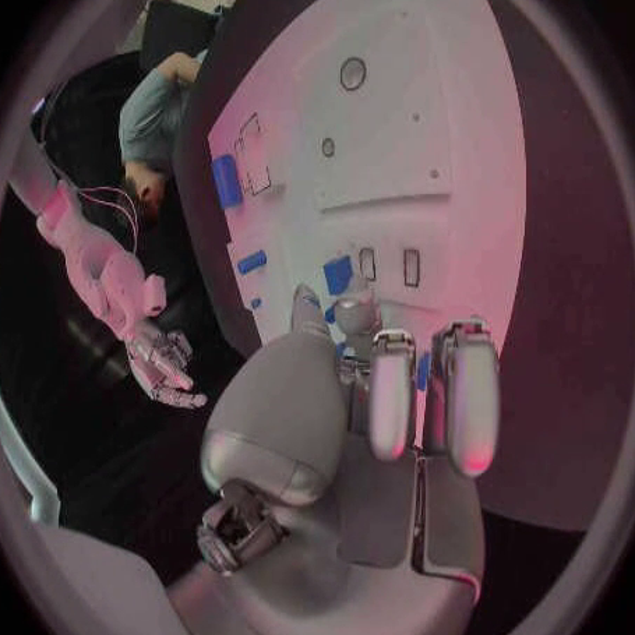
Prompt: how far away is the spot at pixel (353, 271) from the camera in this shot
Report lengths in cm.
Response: approximately 16.4 cm

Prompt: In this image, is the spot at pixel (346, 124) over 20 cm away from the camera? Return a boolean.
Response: false

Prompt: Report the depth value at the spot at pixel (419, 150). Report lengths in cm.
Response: approximately 9.2 cm

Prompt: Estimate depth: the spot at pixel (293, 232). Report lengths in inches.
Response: approximately 7.7 in

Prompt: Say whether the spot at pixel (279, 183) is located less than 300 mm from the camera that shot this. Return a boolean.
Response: true

